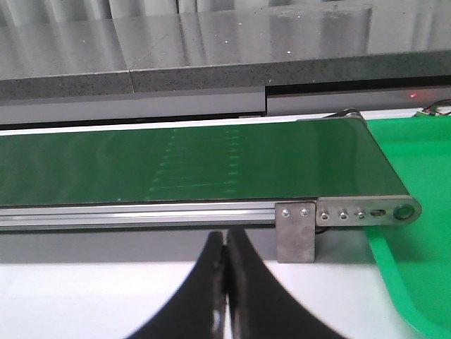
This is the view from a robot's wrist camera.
Q1. Camera's-eye view: which sideways move, right or left, would carry the gripper clear of the metal bracket?
A1. left

Q2. A stop to keep the metal bracket from being dragged toward the gripper should go on which side of the metal bracket, left or right, in the camera's view?
A2. left

